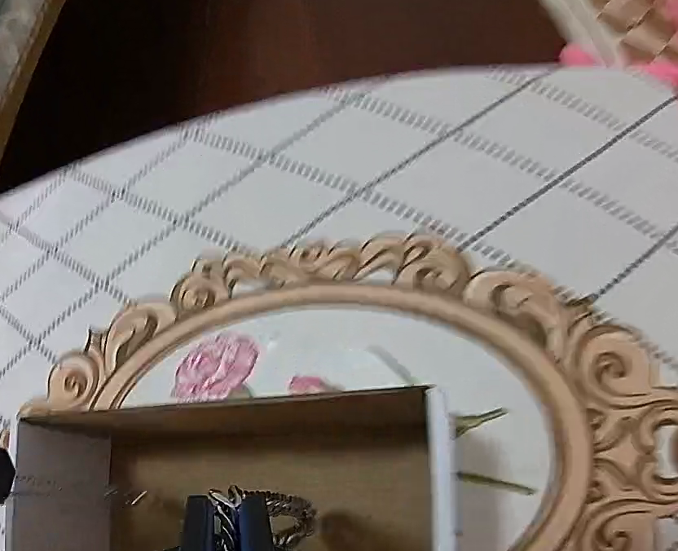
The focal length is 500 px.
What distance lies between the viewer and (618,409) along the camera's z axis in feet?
0.64

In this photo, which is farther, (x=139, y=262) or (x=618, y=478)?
(x=139, y=262)

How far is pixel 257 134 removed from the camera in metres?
0.30

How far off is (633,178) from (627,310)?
2.96 inches

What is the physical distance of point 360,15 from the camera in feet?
3.24

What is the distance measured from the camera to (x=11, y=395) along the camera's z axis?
270 mm

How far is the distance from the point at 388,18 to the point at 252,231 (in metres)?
0.89

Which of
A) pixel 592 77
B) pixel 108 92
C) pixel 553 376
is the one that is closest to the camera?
pixel 553 376

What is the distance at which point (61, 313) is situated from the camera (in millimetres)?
285

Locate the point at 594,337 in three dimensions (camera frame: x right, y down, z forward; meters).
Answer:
(0.118, 0.022, 0.209)

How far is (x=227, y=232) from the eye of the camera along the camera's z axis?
0.28m

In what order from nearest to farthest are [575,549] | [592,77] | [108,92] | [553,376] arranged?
[575,549]
[553,376]
[592,77]
[108,92]

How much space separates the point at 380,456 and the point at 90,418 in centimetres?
12.7

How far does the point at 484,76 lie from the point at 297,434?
230 millimetres

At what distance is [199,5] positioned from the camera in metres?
1.15

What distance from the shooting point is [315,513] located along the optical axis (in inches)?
7.89

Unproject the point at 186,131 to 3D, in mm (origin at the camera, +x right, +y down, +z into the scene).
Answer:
(-96, -99, 317)

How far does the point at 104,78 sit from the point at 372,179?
3.743 feet

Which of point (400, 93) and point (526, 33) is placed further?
point (526, 33)

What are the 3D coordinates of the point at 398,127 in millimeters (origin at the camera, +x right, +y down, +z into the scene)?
(36, -84, 277)

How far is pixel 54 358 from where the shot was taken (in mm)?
272

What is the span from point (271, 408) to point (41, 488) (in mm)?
118

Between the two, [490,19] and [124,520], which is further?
[490,19]
